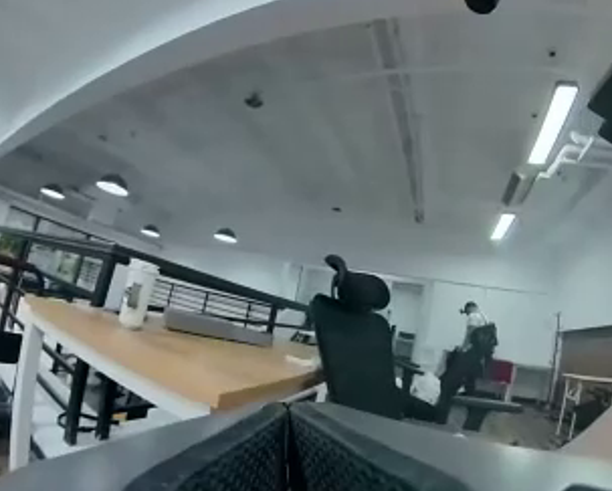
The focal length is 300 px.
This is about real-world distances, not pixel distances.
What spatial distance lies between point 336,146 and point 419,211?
238.4 centimetres

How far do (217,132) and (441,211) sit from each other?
432.0cm

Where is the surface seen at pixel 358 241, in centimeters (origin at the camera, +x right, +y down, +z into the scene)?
(109.4, -8.6, 632.4)

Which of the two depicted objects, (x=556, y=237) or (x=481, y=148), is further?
(x=556, y=237)

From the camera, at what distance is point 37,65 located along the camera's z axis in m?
3.176

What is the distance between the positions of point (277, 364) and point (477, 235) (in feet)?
20.325

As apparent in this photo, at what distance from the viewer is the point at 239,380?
0.538 metres

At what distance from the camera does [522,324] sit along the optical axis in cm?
507.3

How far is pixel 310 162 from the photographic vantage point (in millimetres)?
5060

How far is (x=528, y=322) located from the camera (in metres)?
5.048

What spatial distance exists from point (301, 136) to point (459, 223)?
146.96 inches

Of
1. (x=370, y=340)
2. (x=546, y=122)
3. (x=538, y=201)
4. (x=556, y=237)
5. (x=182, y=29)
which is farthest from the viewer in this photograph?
(x=556, y=237)

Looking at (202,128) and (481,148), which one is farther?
(202,128)

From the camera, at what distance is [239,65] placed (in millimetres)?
3237

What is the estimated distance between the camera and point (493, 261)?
5625mm

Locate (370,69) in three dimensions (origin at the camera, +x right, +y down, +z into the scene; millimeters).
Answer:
(706, -1869, 3002)

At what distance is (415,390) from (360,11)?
85.95 inches

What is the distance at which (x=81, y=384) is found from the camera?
3.292ft

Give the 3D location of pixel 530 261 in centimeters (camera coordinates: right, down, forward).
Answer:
(444.8, 29.0, 539.1)

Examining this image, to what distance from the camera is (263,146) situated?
15.939ft

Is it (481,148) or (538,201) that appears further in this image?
(538,201)

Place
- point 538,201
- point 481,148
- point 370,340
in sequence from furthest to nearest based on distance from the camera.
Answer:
point 538,201
point 481,148
point 370,340

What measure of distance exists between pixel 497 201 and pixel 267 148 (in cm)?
401.1
